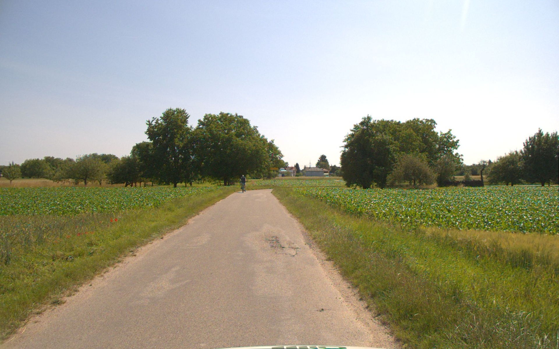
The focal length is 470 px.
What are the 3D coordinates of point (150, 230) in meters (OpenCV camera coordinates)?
(-3.43, 1.45, 12.12)

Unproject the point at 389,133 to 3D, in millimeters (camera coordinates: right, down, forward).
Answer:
(15668, -5388, 69668)

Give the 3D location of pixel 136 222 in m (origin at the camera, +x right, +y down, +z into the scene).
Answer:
(-4.39, 1.44, 13.95)

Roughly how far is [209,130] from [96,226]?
68.2 m

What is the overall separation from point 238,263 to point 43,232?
4774 millimetres

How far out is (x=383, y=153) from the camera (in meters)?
65.8

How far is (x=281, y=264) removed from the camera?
796cm

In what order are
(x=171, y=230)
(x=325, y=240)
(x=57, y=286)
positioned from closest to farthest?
(x=57, y=286) → (x=325, y=240) → (x=171, y=230)

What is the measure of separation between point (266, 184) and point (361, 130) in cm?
1663

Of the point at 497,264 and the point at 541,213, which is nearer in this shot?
the point at 497,264

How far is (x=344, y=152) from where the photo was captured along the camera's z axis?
2735 inches

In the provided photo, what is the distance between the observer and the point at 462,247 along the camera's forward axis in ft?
30.1

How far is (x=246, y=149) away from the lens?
75.8 m

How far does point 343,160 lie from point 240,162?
722 inches

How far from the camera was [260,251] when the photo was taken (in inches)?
367

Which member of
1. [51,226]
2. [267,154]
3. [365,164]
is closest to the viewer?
[51,226]

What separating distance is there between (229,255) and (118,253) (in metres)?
2.11

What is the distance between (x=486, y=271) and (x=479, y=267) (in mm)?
413

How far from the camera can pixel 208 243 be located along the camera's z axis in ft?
34.4

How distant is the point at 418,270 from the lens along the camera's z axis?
220 inches

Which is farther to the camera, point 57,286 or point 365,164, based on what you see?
point 365,164

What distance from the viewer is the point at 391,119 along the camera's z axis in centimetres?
7310
